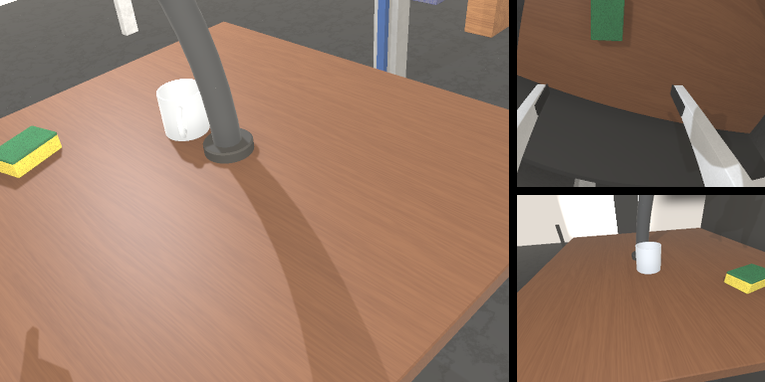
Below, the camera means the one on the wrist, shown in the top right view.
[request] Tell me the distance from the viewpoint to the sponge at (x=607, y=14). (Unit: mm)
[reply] ~331 mm.
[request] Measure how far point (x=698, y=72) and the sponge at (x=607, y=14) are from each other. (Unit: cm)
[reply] ~30.3 cm.
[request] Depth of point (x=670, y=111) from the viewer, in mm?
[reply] ~559 mm.
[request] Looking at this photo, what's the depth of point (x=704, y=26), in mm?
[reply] ~411 mm.
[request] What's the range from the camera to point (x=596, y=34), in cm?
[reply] ~35.2 cm.
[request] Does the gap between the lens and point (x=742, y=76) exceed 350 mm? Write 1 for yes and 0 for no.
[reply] 1
